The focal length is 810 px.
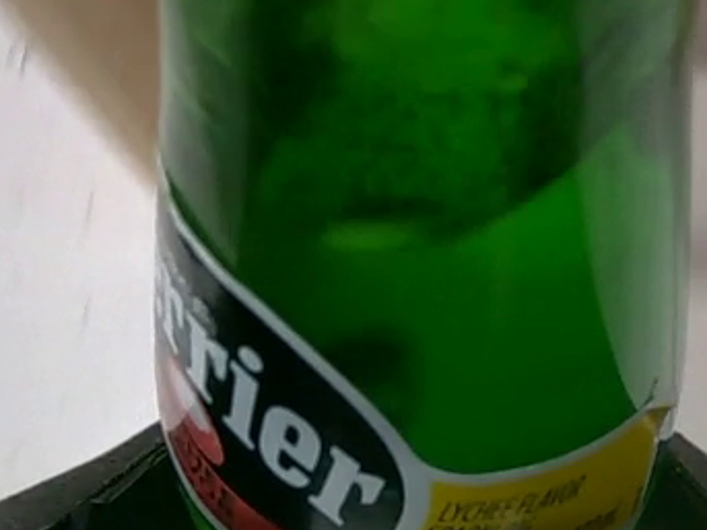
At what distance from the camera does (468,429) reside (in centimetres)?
7.8

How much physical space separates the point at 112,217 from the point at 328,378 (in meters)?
0.345

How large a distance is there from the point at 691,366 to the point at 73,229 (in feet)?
0.958

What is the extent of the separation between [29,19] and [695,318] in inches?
10.66

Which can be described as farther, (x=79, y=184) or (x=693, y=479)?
(x=79, y=184)

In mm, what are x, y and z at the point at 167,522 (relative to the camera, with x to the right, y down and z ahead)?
(-26, 36, 114)

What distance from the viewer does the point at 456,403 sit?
77mm

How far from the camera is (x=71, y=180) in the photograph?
0.415 metres

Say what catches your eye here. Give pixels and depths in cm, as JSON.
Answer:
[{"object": "green Perrier bottle", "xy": [421, 194], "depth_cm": 7.4}]

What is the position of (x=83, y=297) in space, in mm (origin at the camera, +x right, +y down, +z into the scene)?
(-123, 16, 389)

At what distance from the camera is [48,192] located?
41.5 centimetres

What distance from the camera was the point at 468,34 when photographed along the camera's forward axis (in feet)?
0.236

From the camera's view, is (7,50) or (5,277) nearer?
(5,277)

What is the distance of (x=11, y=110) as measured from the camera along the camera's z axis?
43.8 centimetres

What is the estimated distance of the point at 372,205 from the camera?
2.95 inches

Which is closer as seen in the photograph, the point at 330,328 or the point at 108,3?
the point at 330,328

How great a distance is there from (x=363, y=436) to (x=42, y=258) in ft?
1.160

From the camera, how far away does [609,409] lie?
0.082 m
